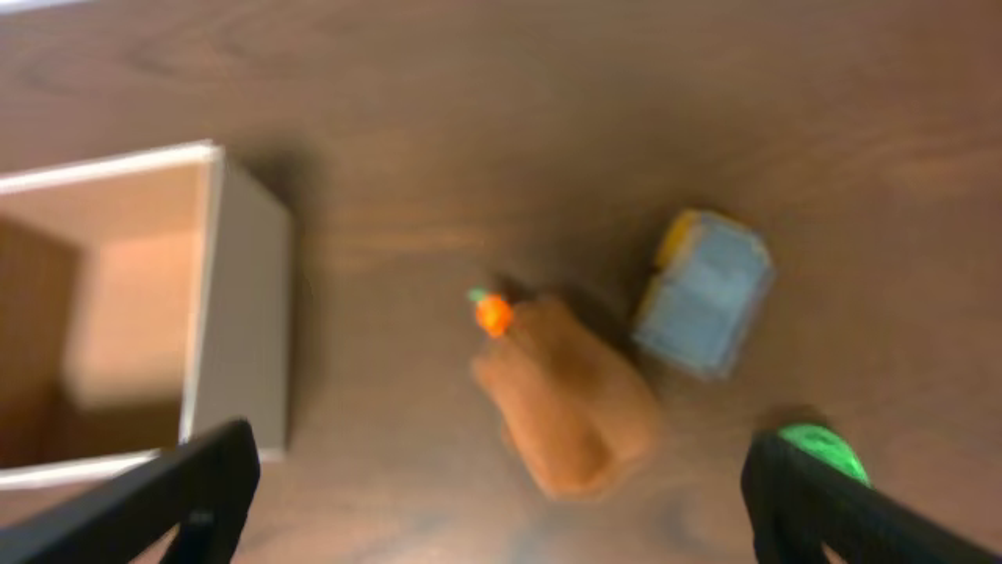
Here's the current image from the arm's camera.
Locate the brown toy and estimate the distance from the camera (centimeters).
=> column 572, row 390, 26.4 cm
